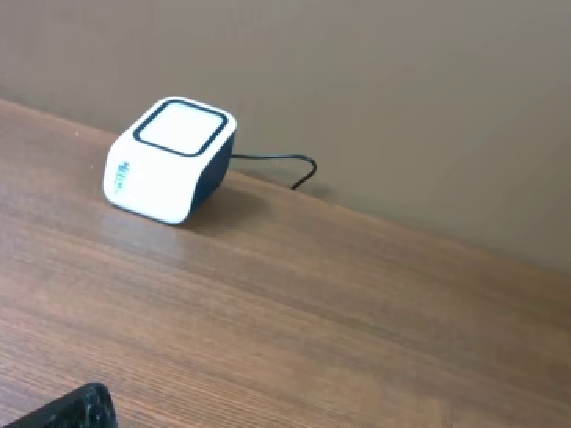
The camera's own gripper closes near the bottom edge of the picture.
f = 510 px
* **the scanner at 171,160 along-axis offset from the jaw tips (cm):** 38.3
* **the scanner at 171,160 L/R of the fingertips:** left
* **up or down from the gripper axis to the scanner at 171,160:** down
